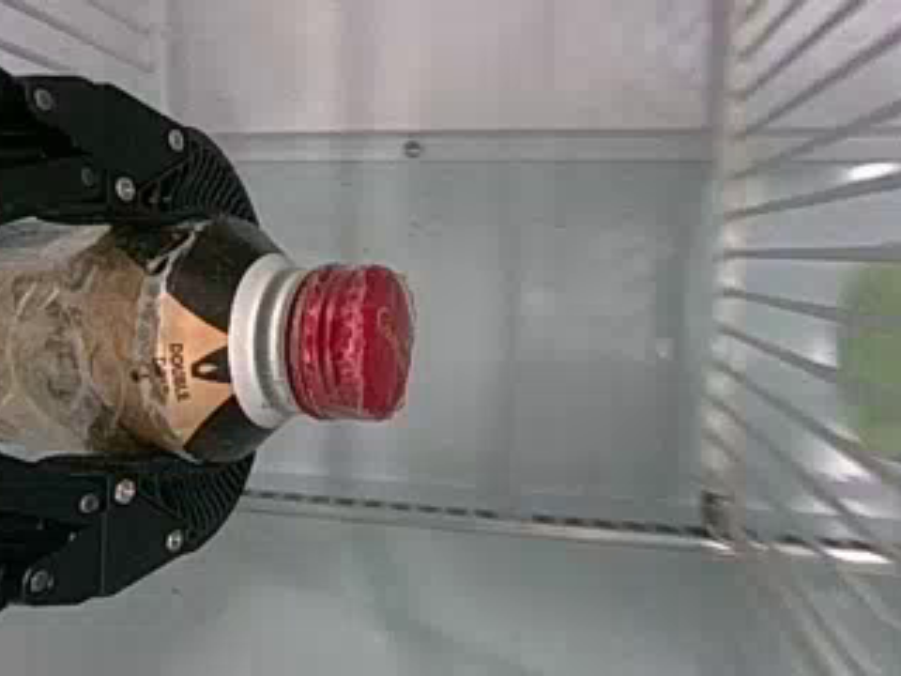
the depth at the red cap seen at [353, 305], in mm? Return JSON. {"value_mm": 146}
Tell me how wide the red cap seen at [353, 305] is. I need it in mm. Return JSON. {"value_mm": 31}
